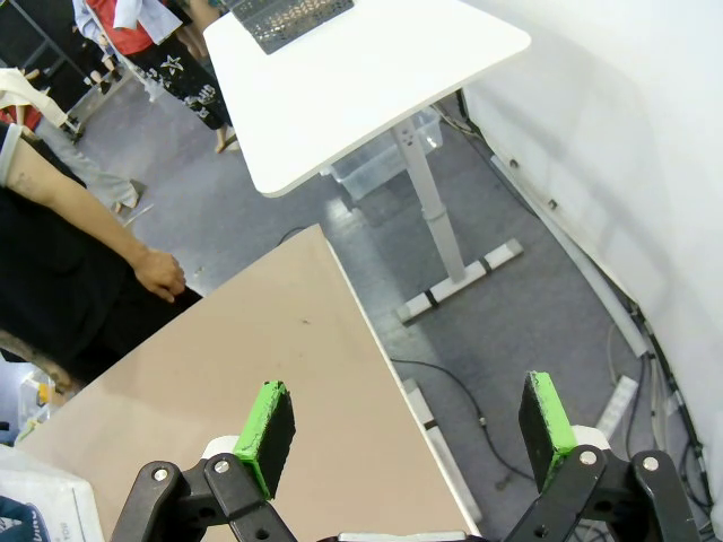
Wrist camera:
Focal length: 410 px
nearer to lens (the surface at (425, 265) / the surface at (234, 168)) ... the surface at (425, 265)
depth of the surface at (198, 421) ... 0.51 m
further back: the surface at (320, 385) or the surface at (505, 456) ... the surface at (505, 456)
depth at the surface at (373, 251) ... 1.84 m
